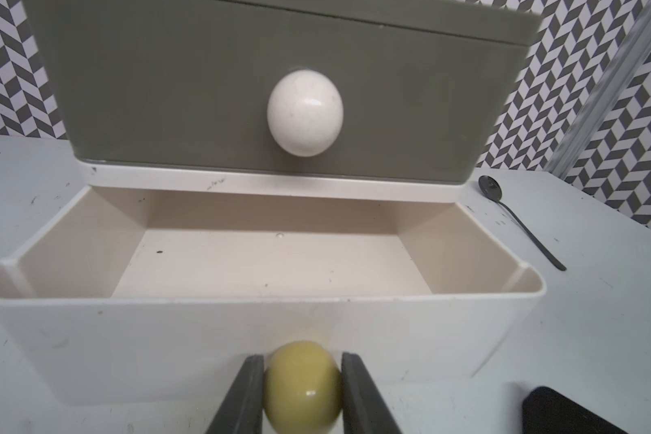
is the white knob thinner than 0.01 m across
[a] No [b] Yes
a
